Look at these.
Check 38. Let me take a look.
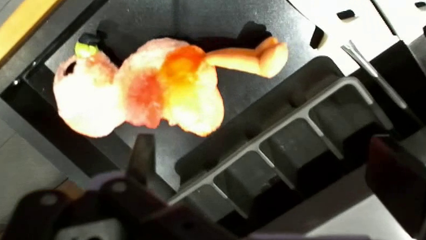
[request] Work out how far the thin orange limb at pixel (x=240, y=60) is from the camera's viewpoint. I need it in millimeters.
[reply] 383
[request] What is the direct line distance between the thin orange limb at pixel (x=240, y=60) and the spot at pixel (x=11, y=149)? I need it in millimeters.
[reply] 1300
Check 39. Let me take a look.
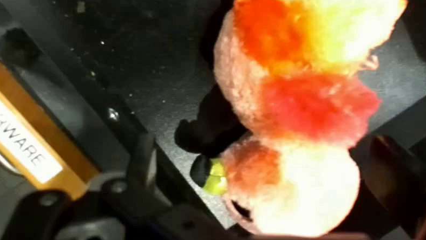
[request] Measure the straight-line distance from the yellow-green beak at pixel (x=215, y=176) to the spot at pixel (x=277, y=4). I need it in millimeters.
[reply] 115
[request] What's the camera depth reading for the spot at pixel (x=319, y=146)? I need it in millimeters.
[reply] 212
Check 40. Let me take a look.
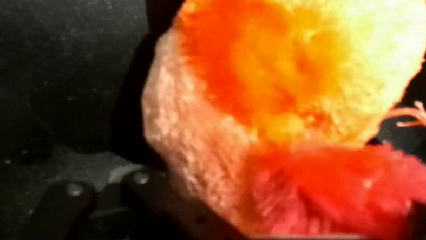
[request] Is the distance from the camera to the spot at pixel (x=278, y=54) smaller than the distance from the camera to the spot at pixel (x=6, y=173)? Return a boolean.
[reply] true
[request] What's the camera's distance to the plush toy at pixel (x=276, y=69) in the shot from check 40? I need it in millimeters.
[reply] 126
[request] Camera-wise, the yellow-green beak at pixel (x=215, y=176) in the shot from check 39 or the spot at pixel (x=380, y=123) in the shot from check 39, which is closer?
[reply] yellow-green beak at pixel (x=215, y=176) in the shot from check 39
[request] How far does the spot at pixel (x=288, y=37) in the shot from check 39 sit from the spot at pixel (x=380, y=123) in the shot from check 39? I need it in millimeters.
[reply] 156
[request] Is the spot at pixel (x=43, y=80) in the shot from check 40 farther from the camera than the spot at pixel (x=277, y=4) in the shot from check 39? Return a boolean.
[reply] false
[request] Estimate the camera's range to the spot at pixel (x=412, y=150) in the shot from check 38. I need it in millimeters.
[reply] 362
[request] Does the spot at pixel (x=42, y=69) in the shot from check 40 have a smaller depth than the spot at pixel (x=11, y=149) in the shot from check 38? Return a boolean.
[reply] true
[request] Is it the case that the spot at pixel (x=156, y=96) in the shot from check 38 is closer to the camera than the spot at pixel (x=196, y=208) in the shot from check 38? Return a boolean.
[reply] true
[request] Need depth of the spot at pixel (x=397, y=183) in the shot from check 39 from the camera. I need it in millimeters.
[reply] 144
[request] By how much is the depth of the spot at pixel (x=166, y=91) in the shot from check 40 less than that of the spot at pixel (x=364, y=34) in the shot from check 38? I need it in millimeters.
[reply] 274
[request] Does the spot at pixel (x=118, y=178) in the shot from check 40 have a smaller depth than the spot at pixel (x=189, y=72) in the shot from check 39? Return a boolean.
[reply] true
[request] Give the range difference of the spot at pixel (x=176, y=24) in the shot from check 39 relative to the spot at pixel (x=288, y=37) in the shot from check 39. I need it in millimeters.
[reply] 55
